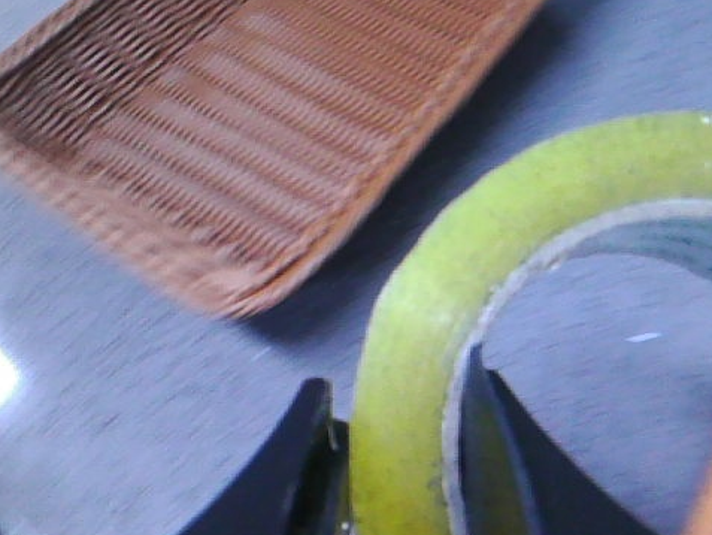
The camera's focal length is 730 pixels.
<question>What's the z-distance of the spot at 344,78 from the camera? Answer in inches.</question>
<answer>Approx. 17.6 inches.</answer>
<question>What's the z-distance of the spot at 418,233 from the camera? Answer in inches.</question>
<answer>Approx. 15.5 inches.</answer>
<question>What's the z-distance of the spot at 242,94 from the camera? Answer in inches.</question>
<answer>Approx. 17.9 inches.</answer>
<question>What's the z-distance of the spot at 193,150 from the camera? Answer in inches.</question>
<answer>Approx. 17.3 inches.</answer>
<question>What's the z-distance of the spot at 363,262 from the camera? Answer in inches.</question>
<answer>Approx. 15.4 inches.</answer>
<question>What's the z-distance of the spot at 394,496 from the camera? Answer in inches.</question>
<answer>Approx. 4.1 inches.</answer>
